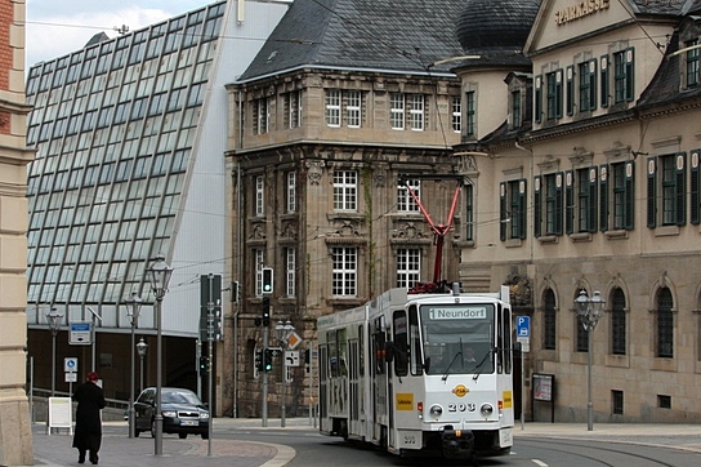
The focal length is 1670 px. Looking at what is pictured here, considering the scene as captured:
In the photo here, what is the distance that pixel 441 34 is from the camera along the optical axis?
7791 centimetres

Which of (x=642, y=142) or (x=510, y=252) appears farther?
(x=510, y=252)

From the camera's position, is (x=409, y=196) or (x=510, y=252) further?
(x=409, y=196)

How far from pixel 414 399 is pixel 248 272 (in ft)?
167

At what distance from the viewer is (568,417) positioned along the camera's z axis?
58.0 metres

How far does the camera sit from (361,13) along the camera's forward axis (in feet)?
253

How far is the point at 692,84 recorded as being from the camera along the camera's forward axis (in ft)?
161

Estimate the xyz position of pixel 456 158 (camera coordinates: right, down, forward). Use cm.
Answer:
(428, -304, 6739)

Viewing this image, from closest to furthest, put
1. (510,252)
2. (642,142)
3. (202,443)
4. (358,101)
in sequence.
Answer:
(202,443) → (642,142) → (510,252) → (358,101)

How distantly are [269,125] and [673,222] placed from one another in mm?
31178

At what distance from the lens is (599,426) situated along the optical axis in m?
51.0

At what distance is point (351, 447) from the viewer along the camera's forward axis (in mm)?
37020

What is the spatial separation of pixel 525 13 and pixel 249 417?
77.1ft

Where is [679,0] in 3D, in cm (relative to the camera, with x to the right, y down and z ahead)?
(1034, -731, 5275)

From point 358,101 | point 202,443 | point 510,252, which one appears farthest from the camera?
point 358,101

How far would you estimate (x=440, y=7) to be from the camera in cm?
7928

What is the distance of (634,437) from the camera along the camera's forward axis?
131 feet

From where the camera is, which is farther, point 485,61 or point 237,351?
point 237,351

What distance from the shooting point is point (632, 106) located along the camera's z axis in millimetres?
52575

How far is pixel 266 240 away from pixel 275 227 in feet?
2.82

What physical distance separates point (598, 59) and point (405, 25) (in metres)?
23.6

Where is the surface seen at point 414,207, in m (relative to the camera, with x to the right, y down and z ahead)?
(2.94, -1.22, 77.12)

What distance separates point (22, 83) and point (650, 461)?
12.7 m
